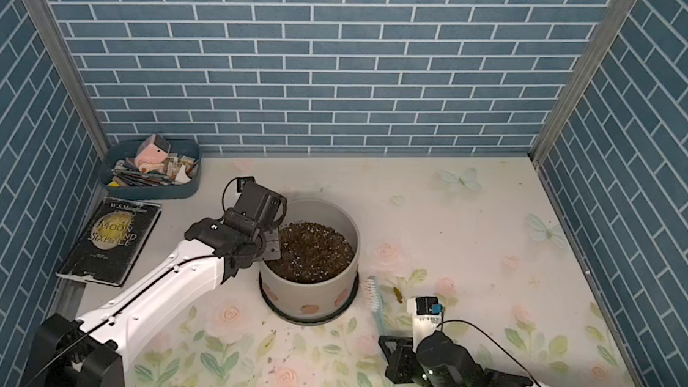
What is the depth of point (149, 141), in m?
1.132
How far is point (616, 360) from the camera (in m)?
0.886
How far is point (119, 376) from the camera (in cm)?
43.6
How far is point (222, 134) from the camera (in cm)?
122.4
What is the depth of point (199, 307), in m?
0.946
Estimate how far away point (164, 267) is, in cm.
53.9
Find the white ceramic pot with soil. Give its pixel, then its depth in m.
(317, 273), 0.885 m
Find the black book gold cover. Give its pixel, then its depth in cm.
(108, 248), 101.9 cm
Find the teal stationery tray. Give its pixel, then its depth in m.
(134, 170), 1.148 m
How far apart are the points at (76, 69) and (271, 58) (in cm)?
45.7
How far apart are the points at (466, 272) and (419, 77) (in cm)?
46.5
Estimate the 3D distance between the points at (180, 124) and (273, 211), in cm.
61.8
